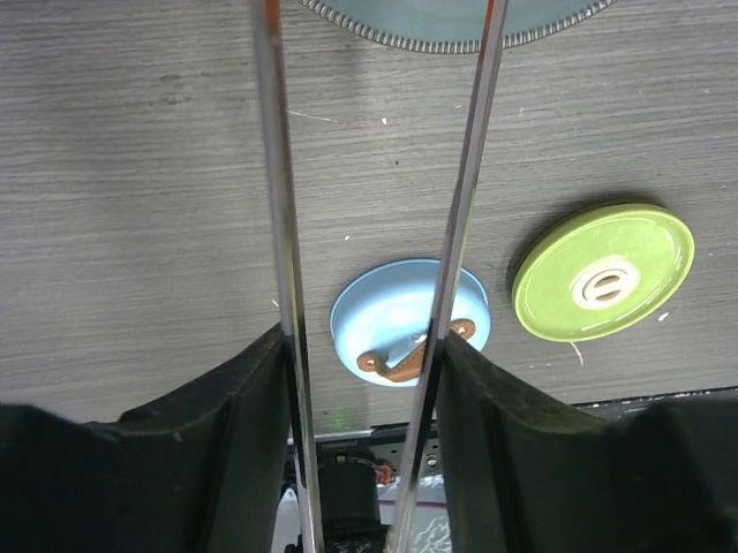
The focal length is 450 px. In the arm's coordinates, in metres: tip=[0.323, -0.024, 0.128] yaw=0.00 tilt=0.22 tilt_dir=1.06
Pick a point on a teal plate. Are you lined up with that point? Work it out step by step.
Teal plate: at (419, 25)
Spot straight below the gripper: (342, 172)
Gap right in the picture ≈ 0.031 m
Gap up in the picture ≈ 0.073 m
Picture right, in the arm's axes = (cos(yaw), sin(yaw)) = (cos(0.00), sin(0.00)) = (1.000, 0.000)
Picture up, in the arm's axes = (-sin(yaw), cos(yaw)) = (0.000, 1.000)
Move = gap right × picture right + gap up × picture up = 0.031 × (1.000, 0.000) + 0.073 × (0.000, 1.000) = (0.031, 0.073) m
Goal = tip + move = (0.323, -0.024) + (0.031, 0.073) = (0.354, 0.049) m
Length of the move = √(0.031² + 0.073²) = 0.079 m
Lined up (within 0.02 m)? 0.079 ≥ 0.02, so no
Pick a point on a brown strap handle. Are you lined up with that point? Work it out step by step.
Brown strap handle: at (408, 369)
Spot straight below the gripper: (342, 172)
Gap right in the picture ≈ 0.038 m
Gap up in the picture ≈ -0.124 m
Picture right, in the arm's axes = (cos(yaw), sin(yaw)) = (cos(0.00), sin(0.00)) = (1.000, 0.000)
Picture up, in the arm's axes = (-sin(yaw), cos(yaw)) = (0.000, 1.000)
Move = gap right × picture right + gap up × picture up = 0.038 × (1.000, 0.000) + (-0.124) × (0.000, 1.000) = (0.038, -0.124) m
Goal = tip + move = (0.323, -0.024) + (0.038, -0.124) = (0.361, -0.148) m
Length of the move = √(0.038² + (-0.124)²) = 0.130 m
Lined up (within 0.02 m)? 0.130 ≥ 0.02, so no
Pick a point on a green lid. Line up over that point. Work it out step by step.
Green lid: at (608, 267)
Spot straight below the gripper: (342, 172)
Gap right in the picture ≈ 0.169 m
Gap up in the picture ≈ -0.070 m
Picture right, in the arm's axes = (cos(yaw), sin(yaw)) = (cos(0.00), sin(0.00)) = (1.000, 0.000)
Picture up, in the arm's axes = (-sin(yaw), cos(yaw)) = (0.000, 1.000)
Move = gap right × picture right + gap up × picture up = 0.169 × (1.000, 0.000) + (-0.070) × (0.000, 1.000) = (0.169, -0.070) m
Goal = tip + move = (0.323, -0.024) + (0.169, -0.070) = (0.492, -0.094) m
Length of the move = √(0.169² + (-0.070)²) = 0.183 m
Lined up to begin with (within 0.02 m)? 0.183 ≥ 0.02, so no
